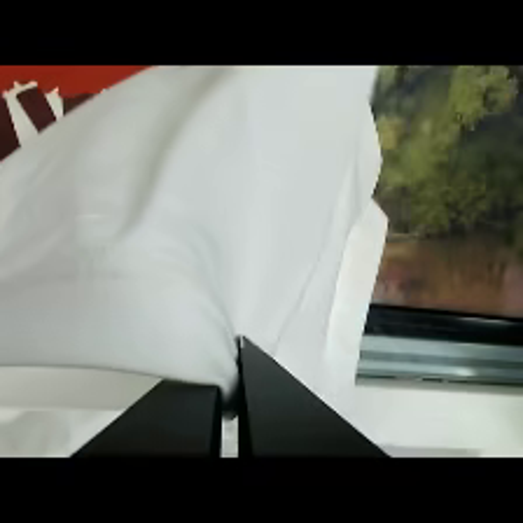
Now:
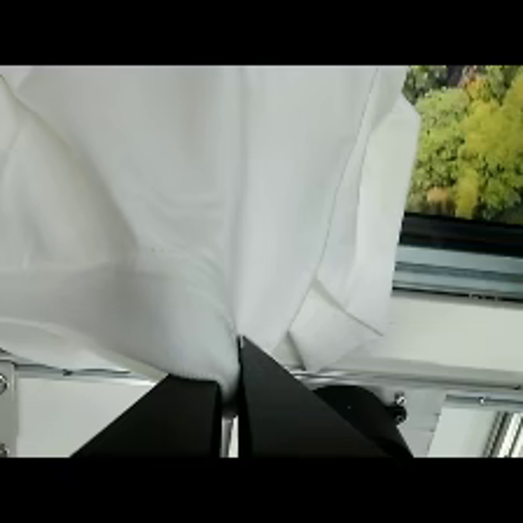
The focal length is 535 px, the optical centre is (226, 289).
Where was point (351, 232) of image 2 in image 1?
[317, 326]
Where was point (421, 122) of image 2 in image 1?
[387, 224]
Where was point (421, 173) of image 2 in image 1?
[383, 269]
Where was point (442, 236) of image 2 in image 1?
[400, 326]
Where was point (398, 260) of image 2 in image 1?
[358, 348]
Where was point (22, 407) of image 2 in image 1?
out of view
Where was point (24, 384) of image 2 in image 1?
out of view
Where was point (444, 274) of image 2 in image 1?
[400, 360]
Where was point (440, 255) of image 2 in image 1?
[397, 343]
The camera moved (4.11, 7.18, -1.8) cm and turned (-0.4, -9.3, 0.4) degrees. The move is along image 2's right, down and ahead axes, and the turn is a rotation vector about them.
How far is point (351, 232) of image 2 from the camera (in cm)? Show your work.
In image 1: (317, 326)
Lens distortion: small
Without the rotation = (317, 326) rotated by (0.4, 9.3, -0.4) degrees = (410, 323)
Parallax in y = 323 - 232 = 91 px
Pixels from centre = 323 - 289 = 34 px
Depth = (focal length * move down - pixels from centre * move ahead) / parallax = (535 * 7.18 - 34 * (-1.8)) / 91 = (3841.3 - (-61.2)) / 91 = 3902.5 / 91 = 42.9 cm
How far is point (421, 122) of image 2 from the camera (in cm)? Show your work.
In image 1: (387, 224)
Lens distortion: small
Without the rotation = (387, 224) rotated by (0.4, 9.3, -0.4) degrees = (487, 214)
Parallax in y = 214 - 122 = 92 px
Pixels from centre = 214 - 289 = -75 px
Depth = (focal length * move down - pixels from centre * move ahead) / parallax = (535 * 7.18 - (-75) * (-1.8)) / 92 = (3841.3 - 135) / 92 = 3706.3 / 92 = 40.3 cm
